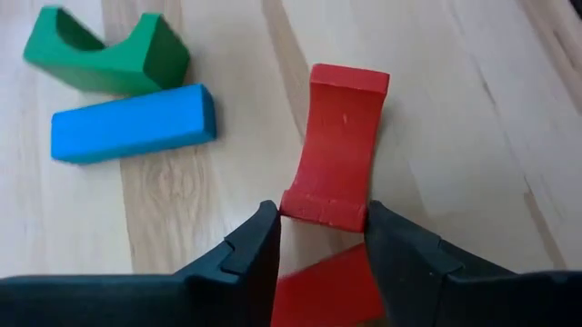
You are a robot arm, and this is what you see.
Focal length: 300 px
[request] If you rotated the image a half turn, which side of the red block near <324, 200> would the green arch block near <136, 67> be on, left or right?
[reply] right
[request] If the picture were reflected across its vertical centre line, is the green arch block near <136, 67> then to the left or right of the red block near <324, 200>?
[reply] right
